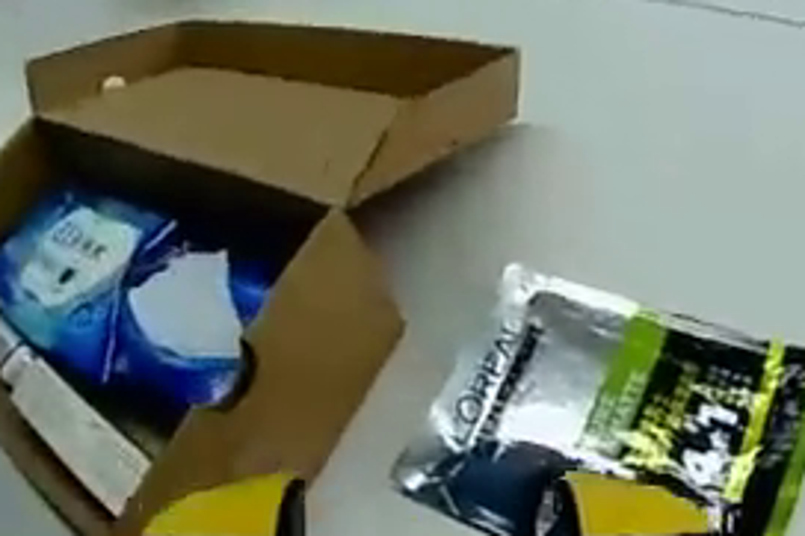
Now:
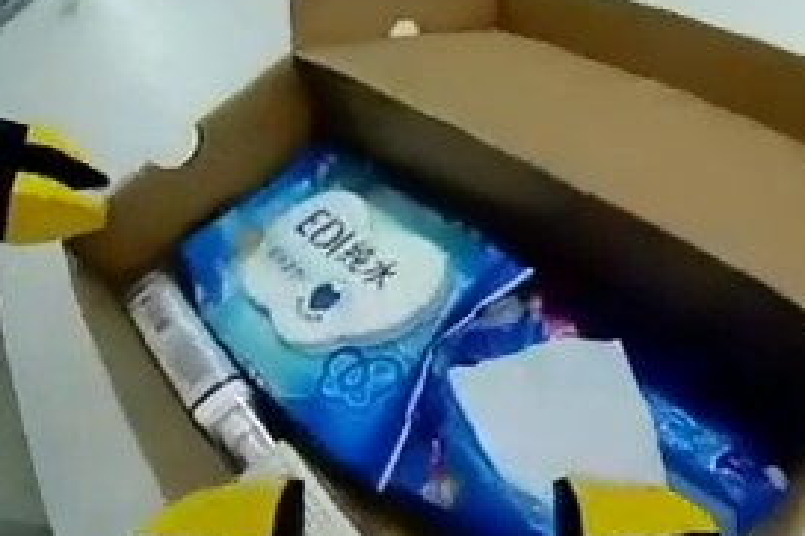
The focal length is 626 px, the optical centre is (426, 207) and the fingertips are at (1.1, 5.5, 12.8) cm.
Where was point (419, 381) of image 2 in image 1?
[115, 306]
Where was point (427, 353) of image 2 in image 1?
[120, 289]
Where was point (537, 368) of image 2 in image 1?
[174, 277]
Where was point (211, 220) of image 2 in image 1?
out of view
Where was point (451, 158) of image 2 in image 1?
[135, 166]
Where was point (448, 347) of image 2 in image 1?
[130, 281]
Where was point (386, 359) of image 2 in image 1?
[104, 304]
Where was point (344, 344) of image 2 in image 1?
[79, 302]
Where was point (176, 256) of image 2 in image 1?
out of view
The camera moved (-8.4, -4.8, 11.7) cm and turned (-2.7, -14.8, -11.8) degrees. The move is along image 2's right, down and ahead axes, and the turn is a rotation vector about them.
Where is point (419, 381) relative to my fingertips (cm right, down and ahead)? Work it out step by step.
Match in image 1: (115, 306)
Lens distortion: large, but it mostly cancels out here
With the camera's turn undone = (115, 306) rotated by (2.7, 14.8, 11.8) degrees = (288, 225)
Disparity in y = 225 − 381 = -156 px
Pixels from centre = 225 − 207 = 18 px
Depth = (focal length × move down − pixels from centre × move ahead) ÷ disparity = (626 × (-4.8) − 18 × 11.7) ÷ (-156) = (-3004.8 − 210.6) ÷ (-156) = -3215.4 ÷ (-156) = 20.6 cm
Right of the camera ≈ -0.2 cm
Down from the camera ≈ 5.9 cm
From the fingertips = (right, down, depth) − fingertips = (-0.2, 5.9, 20.6) − (1.1, 5.5, 12.8) = (-1.3, 0.4, 7.8) cm
Between the fingers? no
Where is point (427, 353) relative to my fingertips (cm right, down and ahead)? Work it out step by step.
Match in image 1: (120, 289)
Lens distortion: large, but it mostly cancels out here
With the camera's turn undone = (120, 289) rotated by (2.7, 14.8, 11.8) degrees = (295, 211)
Disparity in y = 211 − 353 = -142 px
Pixels from centre = 211 − 207 = 4 px
Depth = (focal length × move down − pixels from centre × move ahead) ÷ disparity = (626 × (-4.8) − 4 × 11.7) ÷ (-142) = (-3004.8 − 46.8) ÷ (-142) = -3051.6 ÷ (-142) = 21.5 cm
Right of the camera = (x − centre x) × depth ÷ focal length = (427 − 426) × 21.5 ÷ 626 = 0.0 cm
Down from the camera = (y − centre y) × depth ÷ focal length = (353 − 207) × 21.5 ÷ 626 = 5.0 cm
From the fingertips = (right, down, depth) − fingertips = (0.0, 5.0, 21.5) − (1.1, 5.5, 12.8) = (-1.1, -0.5, 8.7) cm
Between the fingers? no
